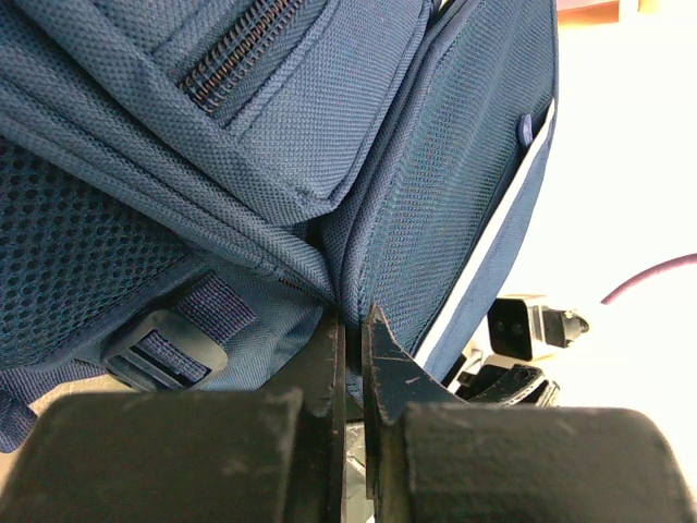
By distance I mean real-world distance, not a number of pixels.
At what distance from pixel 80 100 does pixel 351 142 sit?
0.227ft

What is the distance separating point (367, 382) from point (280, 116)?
0.222 feet

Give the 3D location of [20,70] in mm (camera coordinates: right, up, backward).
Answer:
(-59, 34, -74)

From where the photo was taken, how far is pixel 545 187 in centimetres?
74.6

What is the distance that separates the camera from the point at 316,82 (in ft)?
0.369

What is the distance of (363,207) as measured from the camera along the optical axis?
13.1 centimetres

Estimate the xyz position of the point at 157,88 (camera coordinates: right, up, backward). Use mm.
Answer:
(-40, 35, -86)

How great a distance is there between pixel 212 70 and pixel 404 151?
6.9 centimetres

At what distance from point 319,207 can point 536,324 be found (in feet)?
0.735

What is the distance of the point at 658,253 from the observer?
2.179ft

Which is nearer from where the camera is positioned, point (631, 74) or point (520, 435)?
point (520, 435)

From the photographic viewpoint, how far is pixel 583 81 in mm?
711

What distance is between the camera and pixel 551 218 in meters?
0.742

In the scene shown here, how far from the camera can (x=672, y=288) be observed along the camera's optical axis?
64.5 centimetres

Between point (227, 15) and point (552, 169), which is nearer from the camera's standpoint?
point (227, 15)

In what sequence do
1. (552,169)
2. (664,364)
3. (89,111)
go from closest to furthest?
(89,111) → (664,364) → (552,169)

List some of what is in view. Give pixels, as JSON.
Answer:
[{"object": "strap buckle", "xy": [164, 349]}]

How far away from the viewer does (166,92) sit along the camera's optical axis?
0.087 m
